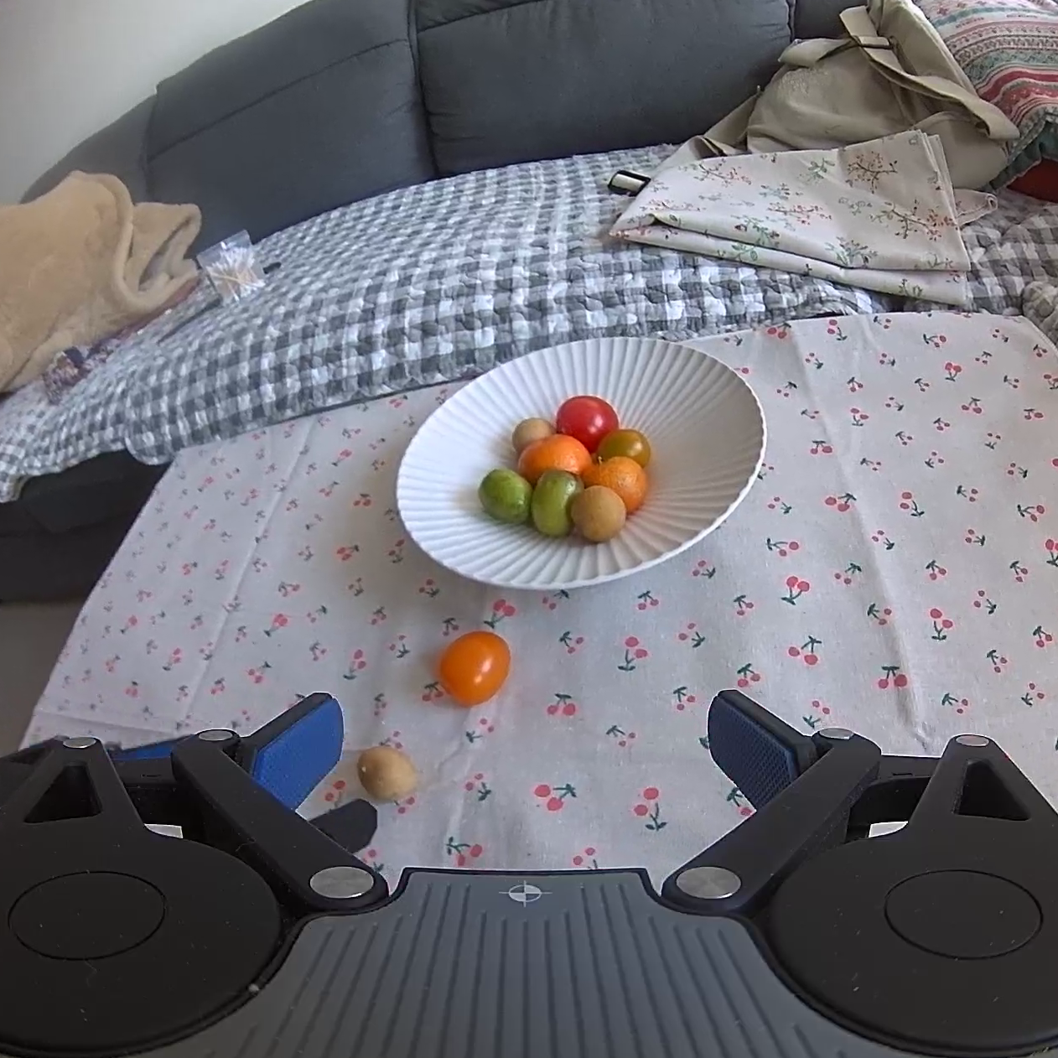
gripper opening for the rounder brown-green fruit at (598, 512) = 0.027 meters
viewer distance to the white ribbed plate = 0.357 meters
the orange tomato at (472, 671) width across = 0.037 meters
